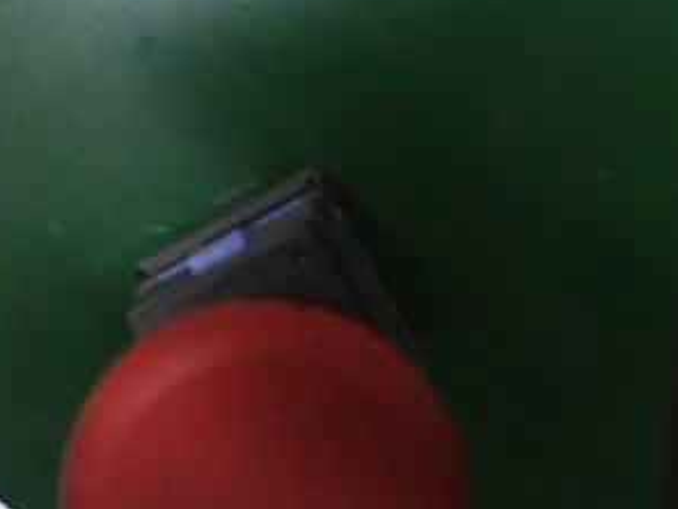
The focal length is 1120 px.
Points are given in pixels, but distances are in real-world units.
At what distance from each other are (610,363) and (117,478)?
9.4 centimetres

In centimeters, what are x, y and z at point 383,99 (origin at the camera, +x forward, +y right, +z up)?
(17.2, 0.7, 2.4)

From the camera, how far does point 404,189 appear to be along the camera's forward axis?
0.175m

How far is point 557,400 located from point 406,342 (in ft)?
0.111

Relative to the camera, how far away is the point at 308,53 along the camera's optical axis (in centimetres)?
17.1

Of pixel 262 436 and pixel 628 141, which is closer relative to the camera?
pixel 262 436

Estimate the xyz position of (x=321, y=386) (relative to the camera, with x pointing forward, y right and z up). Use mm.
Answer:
(115, -2, -13)

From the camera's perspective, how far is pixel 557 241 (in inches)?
6.98

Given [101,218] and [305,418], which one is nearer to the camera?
[305,418]

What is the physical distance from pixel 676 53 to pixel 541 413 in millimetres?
60

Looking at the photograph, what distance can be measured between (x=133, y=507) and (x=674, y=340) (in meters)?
0.100

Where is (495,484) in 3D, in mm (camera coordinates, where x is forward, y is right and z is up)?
(186, 25, -36)

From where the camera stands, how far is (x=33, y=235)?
7.00 inches

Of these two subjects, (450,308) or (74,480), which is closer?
(74,480)

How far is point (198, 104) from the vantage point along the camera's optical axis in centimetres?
17.3

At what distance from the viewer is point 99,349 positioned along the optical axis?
7.13 inches

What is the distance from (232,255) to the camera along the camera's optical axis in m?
0.155

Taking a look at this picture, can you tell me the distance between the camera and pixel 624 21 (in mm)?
169

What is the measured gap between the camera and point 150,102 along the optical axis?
0.173m

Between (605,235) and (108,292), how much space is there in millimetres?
78

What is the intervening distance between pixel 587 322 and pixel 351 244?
4.3cm
